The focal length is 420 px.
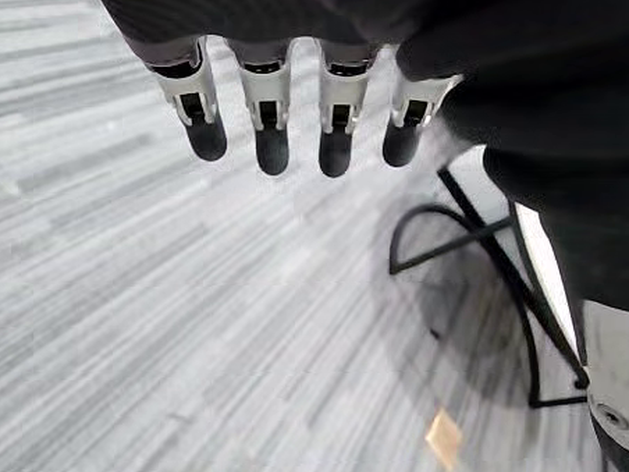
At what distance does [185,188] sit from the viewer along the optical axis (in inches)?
29.89

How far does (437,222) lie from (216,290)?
78.3 cm

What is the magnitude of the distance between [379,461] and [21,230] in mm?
677

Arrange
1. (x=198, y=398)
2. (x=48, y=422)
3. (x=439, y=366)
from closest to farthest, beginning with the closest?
(x=48, y=422)
(x=198, y=398)
(x=439, y=366)

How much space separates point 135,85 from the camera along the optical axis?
31.58 inches

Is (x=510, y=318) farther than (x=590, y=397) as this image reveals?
Yes

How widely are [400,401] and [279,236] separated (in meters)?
0.416

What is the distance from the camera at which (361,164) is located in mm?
1147

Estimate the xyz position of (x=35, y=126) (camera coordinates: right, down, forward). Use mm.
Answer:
(-419, -163, 648)

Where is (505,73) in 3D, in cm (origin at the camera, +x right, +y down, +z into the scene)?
(3.0, -2.5, 6.9)

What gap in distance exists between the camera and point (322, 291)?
0.840 meters

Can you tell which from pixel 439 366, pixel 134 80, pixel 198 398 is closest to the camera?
pixel 198 398

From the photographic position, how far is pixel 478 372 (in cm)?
103.0

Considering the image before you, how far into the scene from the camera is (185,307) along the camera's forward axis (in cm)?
64.8

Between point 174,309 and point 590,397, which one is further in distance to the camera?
point 174,309

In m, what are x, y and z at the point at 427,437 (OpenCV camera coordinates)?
(0.232, 0.414, 0.831)

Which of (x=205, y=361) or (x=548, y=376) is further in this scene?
(x=548, y=376)

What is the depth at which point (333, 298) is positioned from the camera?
33.48 inches

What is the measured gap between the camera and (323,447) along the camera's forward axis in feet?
2.216

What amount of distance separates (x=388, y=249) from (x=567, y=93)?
0.993m

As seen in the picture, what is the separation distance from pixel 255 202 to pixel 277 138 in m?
0.683

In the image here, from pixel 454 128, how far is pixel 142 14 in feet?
0.208

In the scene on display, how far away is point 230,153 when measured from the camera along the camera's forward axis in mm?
869
